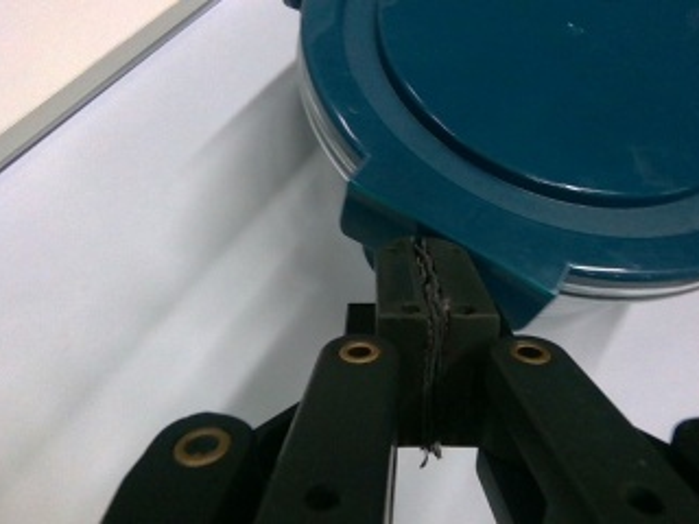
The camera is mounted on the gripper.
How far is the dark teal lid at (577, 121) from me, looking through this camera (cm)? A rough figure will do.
10 cm
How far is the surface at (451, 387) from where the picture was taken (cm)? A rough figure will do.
8 cm
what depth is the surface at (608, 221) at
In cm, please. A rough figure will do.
9 cm
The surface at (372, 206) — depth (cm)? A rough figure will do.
9 cm
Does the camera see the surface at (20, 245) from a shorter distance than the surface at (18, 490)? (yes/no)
No
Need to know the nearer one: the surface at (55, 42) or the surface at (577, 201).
The surface at (577, 201)
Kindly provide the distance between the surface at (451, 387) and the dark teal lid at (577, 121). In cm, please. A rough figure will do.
7 cm
